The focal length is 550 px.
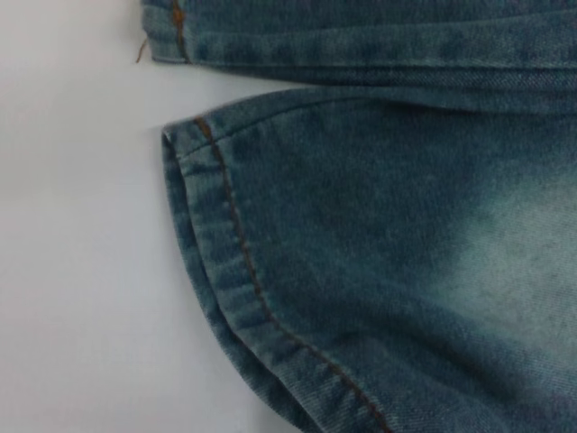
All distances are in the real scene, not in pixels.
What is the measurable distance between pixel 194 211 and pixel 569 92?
0.433 feet

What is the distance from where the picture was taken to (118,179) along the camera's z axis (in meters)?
0.20

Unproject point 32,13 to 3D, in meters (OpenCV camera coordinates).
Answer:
(-0.093, -0.077, 0.208)

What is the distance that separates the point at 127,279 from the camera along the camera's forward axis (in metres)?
0.20

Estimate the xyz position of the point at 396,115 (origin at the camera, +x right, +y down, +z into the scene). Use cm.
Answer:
(4.1, -3.7, 19.7)

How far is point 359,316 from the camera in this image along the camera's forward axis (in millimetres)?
192

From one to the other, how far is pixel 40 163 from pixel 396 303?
13.9 centimetres

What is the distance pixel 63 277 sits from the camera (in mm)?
202

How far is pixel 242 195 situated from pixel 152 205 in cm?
3.3

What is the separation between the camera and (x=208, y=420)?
0.20 m

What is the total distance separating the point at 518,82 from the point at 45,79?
6.58 inches

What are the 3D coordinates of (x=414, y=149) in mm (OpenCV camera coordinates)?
(47, -25, 197)

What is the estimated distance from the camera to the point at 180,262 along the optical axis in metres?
0.20

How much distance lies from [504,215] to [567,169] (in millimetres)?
26

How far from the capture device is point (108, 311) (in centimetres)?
20.1

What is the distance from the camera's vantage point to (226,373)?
0.656ft

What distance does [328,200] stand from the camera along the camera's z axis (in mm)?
200

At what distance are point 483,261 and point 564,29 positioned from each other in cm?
7.8
